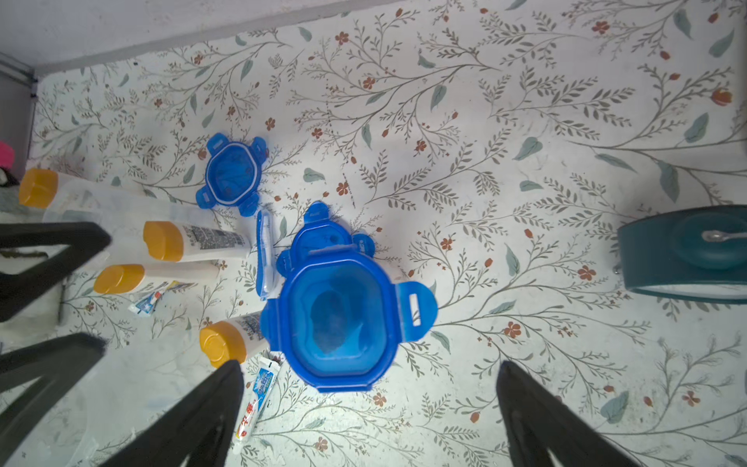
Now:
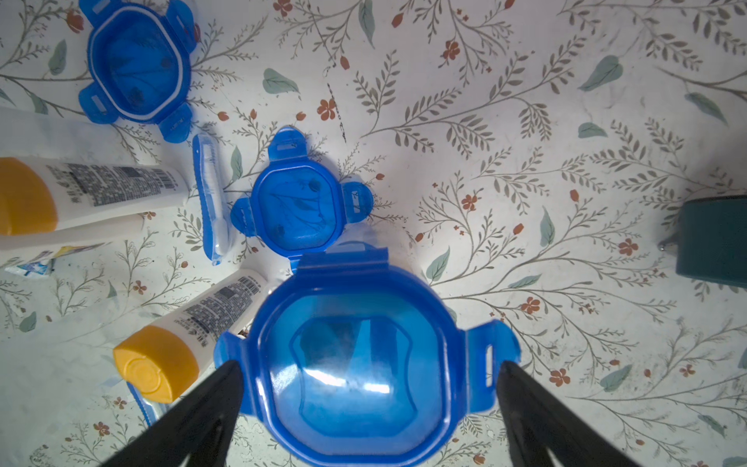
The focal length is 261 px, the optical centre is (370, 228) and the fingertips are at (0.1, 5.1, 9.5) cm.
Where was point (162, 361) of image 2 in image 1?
[227, 339]
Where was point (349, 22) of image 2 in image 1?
[356, 137]
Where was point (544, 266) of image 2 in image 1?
[517, 293]
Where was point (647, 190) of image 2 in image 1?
[588, 225]
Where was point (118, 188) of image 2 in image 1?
[213, 241]
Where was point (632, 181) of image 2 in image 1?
[573, 219]
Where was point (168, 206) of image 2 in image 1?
[237, 257]
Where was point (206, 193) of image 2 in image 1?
[262, 248]
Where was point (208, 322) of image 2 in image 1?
[255, 326]
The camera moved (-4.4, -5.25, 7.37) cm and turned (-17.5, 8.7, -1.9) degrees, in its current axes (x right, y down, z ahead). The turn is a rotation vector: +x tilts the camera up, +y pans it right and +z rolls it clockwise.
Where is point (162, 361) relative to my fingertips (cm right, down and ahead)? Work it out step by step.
In image 1: (227, 339)
Lens distortion: small
Without the rotation = (227, 339) rotated by (17.5, -8.7, 1.9) degrees = (182, 254)
Parallax in y = 254 − 361 = -107 px
Pixels from centre = 254 − 228 = 26 px
Depth = (focal length × move down − pixels from centre × move ahead) / parallax = (261 × (-5.25) − 26 × 7.37) / (-107) = (-1370.25 − 191.62) / (-107) = -1561.87 / (-107) = 14.6 cm
Right of the camera ≈ -11.7 cm
Down from the camera ≈ 6.9 cm
Offset = (right, down, depth) − fingertips = (-11.7, 6.9, 14.6) − (0.1, 5.1, 9.5) = (-11.8, 1.8, 5.1) cm
Would the fingertips close on that exact spot? no
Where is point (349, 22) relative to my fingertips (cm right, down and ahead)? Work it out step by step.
In image 1: (356, 137)
Lens distortion: small
Without the rotation = (356, 137) rotated by (17.5, -8.7, 1.9) degrees = (314, 29)
Parallax in x = 314 − 349 = -35 px
Pixels from centre = 314 − 370 = -56 px
Depth = (focal length × move right − pixels from centre × move ahead) / parallax = (261 × (-4.4) − (-56) × 7.37) / (-35) = (-1148.4 − (-412.72)) / (-35) = -735.68 / (-35) = 21.0 cm
Right of the camera ≈ -1.7 cm
Down from the camera ≈ -15.4 cm
Offset = (right, down, depth) − fingertips = (-1.7, -15.4, 21.0) − (0.1, 5.1, 9.5) = (-1.8, -20.5, 11.5) cm
Would the fingertips close on that exact spot? no
